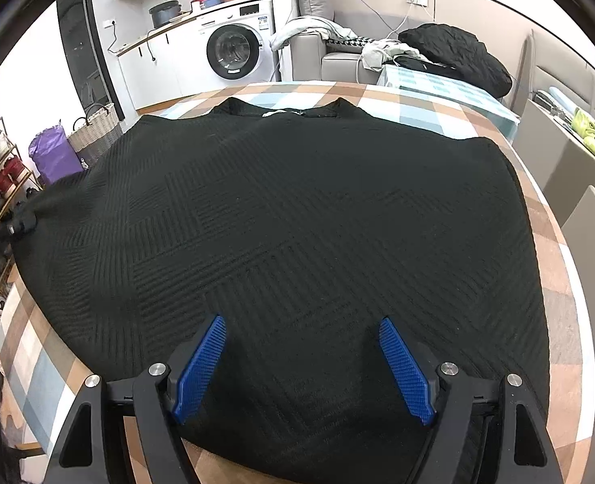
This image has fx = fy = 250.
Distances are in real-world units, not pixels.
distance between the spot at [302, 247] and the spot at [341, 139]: 14.8 centimetres
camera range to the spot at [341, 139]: 24.5 centimetres
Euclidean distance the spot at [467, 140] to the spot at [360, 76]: 144.4 centimetres
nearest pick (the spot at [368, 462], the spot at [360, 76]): the spot at [368, 462]
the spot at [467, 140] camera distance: 23.4 centimetres
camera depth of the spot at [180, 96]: 194.6 centimetres
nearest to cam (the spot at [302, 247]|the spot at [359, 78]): the spot at [302, 247]
